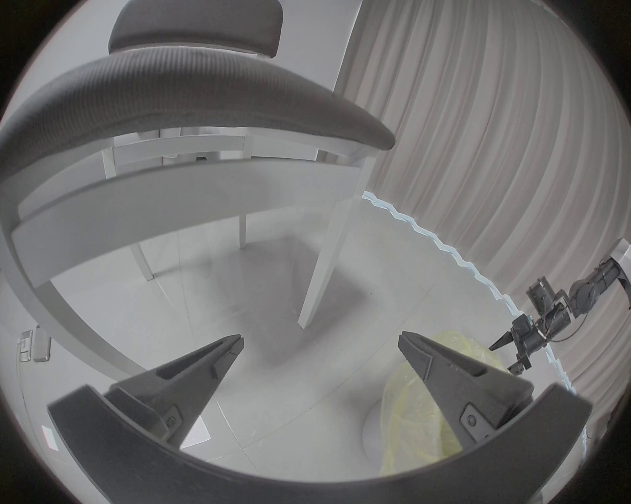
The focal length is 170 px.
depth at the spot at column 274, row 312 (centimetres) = 44.5
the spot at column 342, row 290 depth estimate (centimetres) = 56.7
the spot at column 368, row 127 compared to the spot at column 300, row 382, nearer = spot at column 368, row 127
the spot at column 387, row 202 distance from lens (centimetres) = 143.4
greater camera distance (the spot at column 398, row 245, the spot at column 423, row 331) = spot at column 398, row 245
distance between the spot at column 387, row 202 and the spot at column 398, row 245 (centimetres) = 67.3
